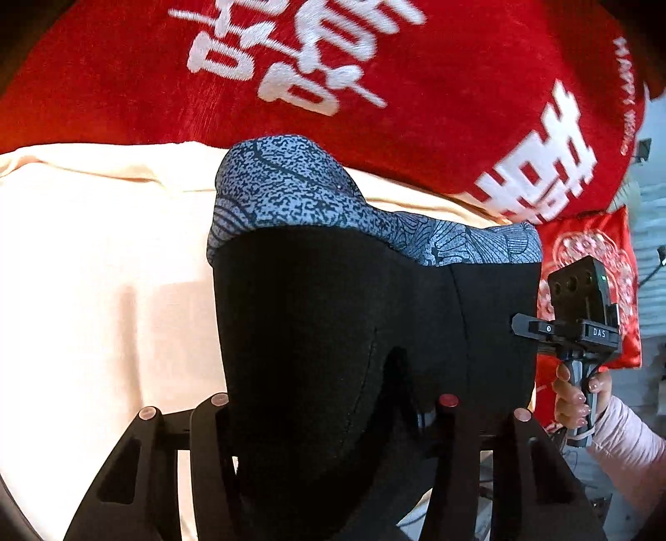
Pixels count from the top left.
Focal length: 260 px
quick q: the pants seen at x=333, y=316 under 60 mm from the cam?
No
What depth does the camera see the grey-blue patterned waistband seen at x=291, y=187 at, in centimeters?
I'd say 8.8 cm.
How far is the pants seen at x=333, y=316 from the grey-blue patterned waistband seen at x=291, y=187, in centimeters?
It comes to 4.8 cm.
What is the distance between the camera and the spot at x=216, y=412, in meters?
Estimated at 0.074 m.
